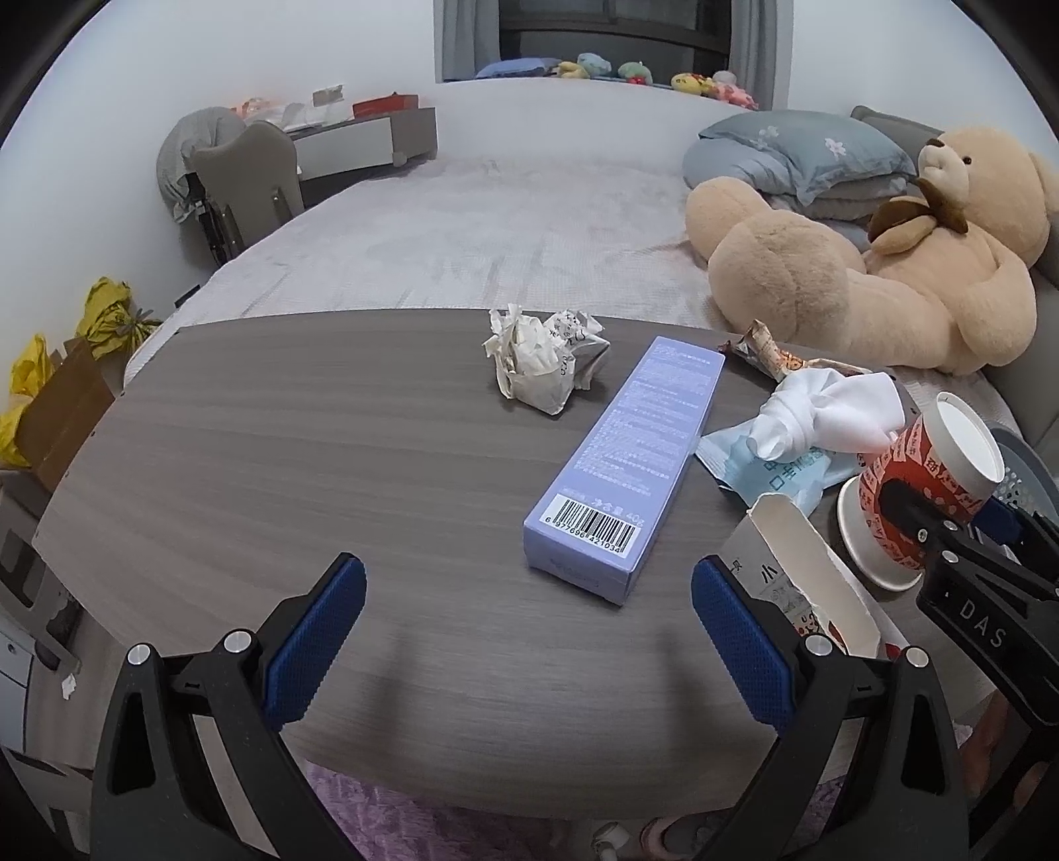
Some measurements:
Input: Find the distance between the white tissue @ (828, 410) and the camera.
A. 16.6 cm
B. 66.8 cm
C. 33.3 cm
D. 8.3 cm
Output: A
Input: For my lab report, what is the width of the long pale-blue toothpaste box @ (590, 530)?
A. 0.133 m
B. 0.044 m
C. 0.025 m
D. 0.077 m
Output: B
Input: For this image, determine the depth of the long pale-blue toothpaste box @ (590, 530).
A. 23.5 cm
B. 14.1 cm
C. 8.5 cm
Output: B
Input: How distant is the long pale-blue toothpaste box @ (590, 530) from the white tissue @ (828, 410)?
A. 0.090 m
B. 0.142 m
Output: B
